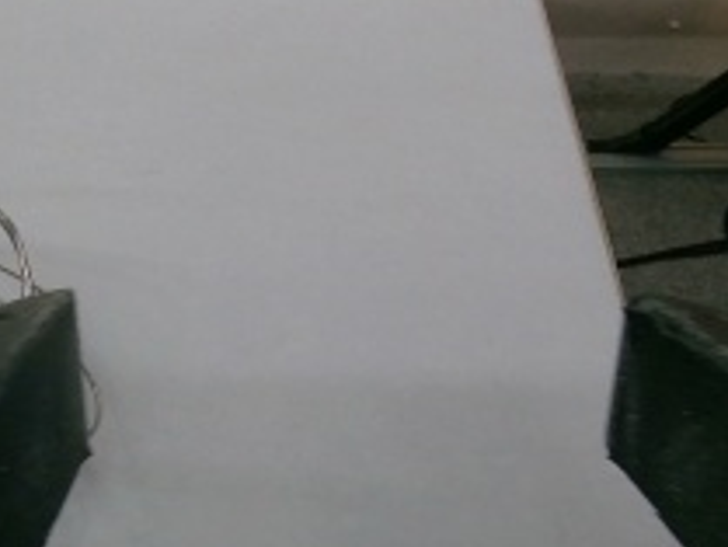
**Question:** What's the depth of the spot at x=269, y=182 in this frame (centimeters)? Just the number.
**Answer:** 21.1

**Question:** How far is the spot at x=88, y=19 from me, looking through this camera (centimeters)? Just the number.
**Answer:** 30.0

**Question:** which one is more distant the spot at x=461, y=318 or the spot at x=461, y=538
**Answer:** spot at x=461, y=318

